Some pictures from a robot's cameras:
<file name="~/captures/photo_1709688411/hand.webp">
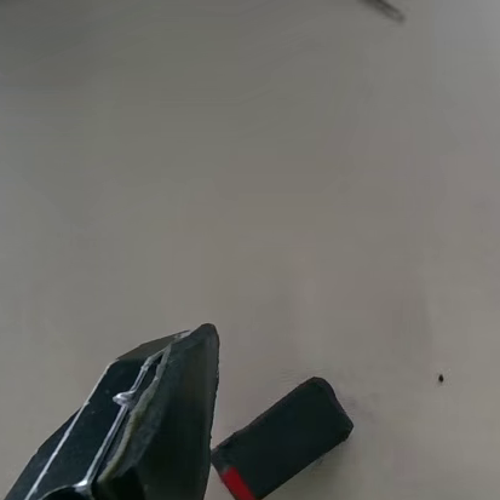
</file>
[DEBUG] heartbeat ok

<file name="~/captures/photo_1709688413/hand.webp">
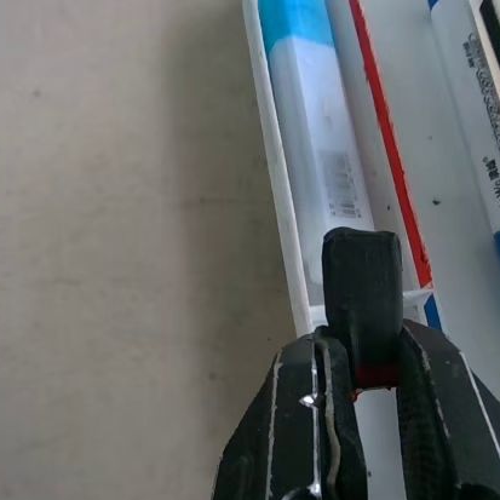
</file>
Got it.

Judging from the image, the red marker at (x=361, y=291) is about 1.2 inches long.
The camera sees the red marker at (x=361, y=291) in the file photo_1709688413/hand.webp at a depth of 3.6 inches.
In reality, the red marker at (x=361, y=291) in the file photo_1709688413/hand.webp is 0.6 inches wide.
